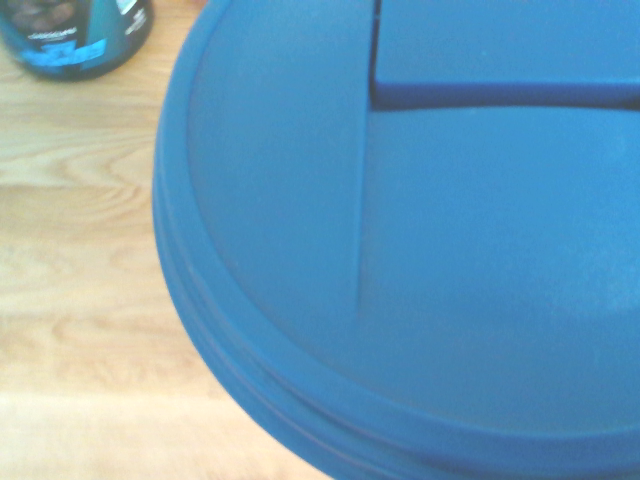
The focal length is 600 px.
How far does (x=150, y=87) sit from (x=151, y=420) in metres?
0.276

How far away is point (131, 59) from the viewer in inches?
20.62

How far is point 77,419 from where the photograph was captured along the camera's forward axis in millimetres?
377

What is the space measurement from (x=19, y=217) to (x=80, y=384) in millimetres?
143

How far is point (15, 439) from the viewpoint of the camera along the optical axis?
0.372m

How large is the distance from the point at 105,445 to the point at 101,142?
237 mm

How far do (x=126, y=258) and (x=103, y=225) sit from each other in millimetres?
35

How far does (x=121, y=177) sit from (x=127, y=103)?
0.074 m

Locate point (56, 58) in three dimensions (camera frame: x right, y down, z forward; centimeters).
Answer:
(-21.4, -14.9, 49.9)

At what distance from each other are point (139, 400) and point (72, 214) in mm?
155

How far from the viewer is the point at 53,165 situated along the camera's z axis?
0.473 metres

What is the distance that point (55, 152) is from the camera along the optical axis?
1.574ft

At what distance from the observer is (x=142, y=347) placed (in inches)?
15.66

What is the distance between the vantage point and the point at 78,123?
493mm

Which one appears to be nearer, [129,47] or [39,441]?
[39,441]

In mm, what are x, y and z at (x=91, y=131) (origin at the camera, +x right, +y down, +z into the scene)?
(-182, -88, 488)

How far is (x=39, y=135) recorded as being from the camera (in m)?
0.488

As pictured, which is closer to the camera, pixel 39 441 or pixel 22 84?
pixel 39 441

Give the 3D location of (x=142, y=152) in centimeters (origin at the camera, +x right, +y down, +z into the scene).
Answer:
(-13.8, -7.0, 47.5)

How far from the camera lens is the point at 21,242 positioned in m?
0.440
